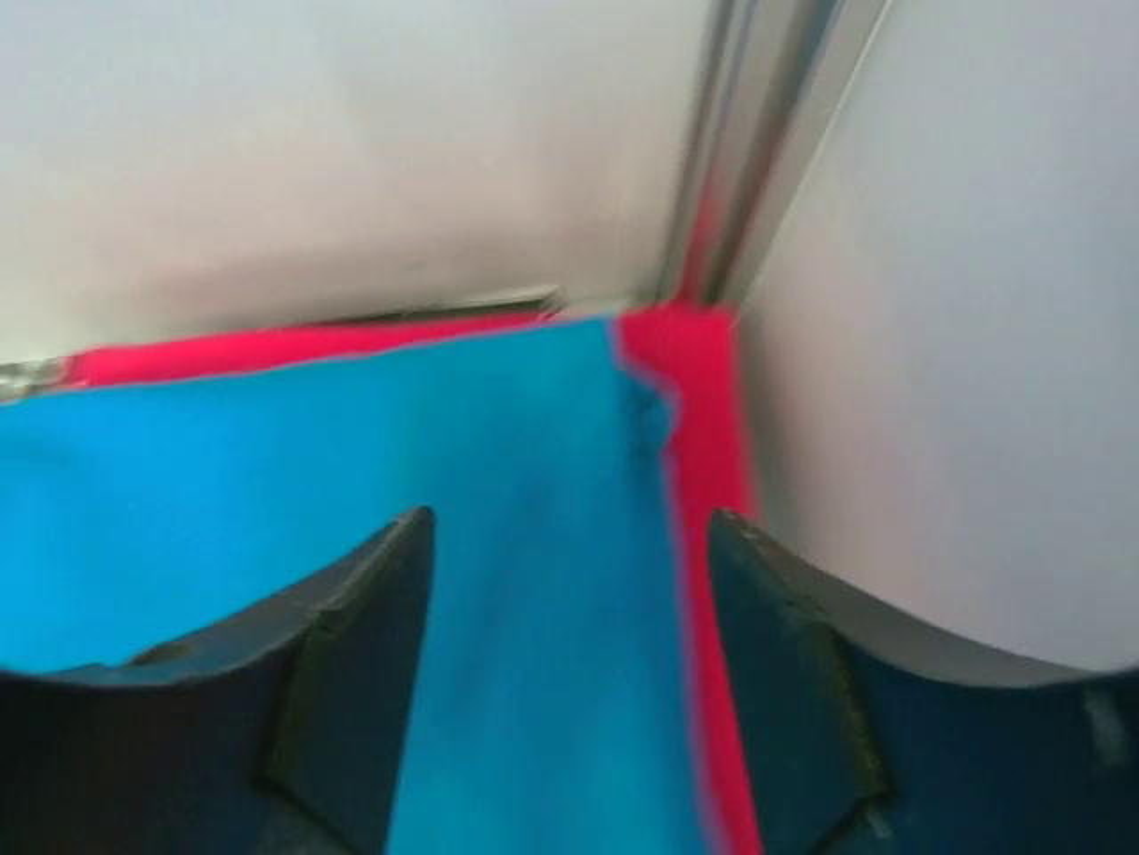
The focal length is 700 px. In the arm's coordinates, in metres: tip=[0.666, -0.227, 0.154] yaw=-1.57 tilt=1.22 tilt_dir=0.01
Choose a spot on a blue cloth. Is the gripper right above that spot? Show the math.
Blue cloth: at (164, 506)
Spot straight below the gripper: (572, 566)
Error right in the picture ~ -0.124 m
Error up in the picture ~ 0.018 m
Picture right, in the arm's axes = (cos(yaw), sin(yaw)) = (cos(-1.57), sin(-1.57)) = (0.001, -1.000)
Picture up, in the arm's axes = (-sin(yaw), cos(yaw)) = (1.000, 0.001)
Move = error right * picture right + error up * picture up = -0.124 * (0.001, -1.000) + 0.018 * (1.000, 0.001) = (0.018, 0.124) m
Goal = tip + move = (0.666, -0.227) + (0.018, 0.124) = (0.684, -0.103) m
Length of the move = sqrt(0.018**2 + 0.124**2) = 0.125 m
Lined up (within 0.02 m)? 0.125 >= 0.02, so no
